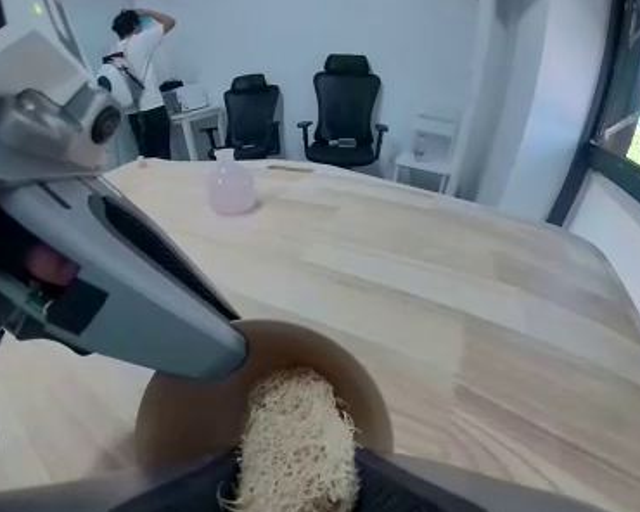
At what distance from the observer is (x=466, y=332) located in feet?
0.72

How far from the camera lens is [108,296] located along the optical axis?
0.203 ft

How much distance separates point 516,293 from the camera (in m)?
0.27

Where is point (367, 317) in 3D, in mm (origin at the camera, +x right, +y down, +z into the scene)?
(44, 54, 231)

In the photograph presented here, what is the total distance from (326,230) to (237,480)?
1.035 ft

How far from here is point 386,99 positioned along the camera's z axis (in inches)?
81.93

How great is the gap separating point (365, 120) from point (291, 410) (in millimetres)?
2365

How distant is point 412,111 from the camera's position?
2.04m

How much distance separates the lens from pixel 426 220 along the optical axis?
0.40 meters

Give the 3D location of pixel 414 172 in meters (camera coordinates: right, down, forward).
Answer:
(0.718, -0.661, 2.013)

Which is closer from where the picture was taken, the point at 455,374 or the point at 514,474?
the point at 514,474

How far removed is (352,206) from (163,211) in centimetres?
32.8

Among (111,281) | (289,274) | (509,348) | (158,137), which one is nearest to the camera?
(111,281)

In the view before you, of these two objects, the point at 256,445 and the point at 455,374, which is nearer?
the point at 256,445

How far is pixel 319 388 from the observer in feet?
0.33

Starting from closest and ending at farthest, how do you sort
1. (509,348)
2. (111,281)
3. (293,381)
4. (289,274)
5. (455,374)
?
(111,281)
(293,381)
(455,374)
(509,348)
(289,274)

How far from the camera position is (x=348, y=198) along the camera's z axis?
45.5cm

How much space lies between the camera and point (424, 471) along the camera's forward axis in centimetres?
5.9

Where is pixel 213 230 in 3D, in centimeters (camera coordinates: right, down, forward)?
(-15.1, -4.0, 36.4)

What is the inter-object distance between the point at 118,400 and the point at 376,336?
0.22 m

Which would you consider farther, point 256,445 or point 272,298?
point 272,298

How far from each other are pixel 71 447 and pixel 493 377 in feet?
1.13

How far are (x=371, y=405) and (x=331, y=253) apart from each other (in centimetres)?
22.3
